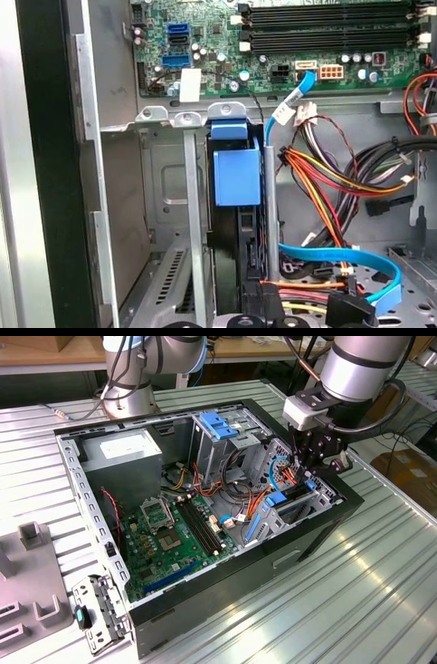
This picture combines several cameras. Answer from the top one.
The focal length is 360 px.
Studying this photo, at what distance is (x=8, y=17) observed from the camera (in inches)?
12.65

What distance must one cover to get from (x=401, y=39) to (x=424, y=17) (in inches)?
0.86

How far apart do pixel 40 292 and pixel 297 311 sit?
0.941 feet

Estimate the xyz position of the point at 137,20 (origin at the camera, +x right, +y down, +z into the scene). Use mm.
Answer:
(-66, -117, 293)

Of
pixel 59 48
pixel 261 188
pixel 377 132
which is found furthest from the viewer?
pixel 377 132

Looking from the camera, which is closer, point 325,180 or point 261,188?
point 261,188

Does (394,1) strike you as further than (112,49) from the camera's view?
Yes

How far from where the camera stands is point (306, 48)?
11.40 inches

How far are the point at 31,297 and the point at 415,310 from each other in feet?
1.126

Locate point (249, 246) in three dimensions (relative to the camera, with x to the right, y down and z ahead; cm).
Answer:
(1.6, 4.1, 17.9)

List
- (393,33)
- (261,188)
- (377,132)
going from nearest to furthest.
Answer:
(261,188)
(393,33)
(377,132)

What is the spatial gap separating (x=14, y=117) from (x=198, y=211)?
0.814 feet

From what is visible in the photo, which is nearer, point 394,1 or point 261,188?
point 261,188

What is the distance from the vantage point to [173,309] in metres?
0.222

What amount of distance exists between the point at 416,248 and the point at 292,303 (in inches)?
8.22

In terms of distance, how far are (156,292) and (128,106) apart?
143mm

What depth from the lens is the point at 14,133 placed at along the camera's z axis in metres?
0.337

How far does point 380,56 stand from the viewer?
11.31 inches

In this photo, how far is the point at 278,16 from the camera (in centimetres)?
28.7

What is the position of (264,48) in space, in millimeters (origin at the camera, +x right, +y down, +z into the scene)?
(38, -95, 291)

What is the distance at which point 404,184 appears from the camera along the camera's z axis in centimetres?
25.8

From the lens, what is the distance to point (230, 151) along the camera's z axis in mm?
167

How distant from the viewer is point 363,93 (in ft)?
1.005
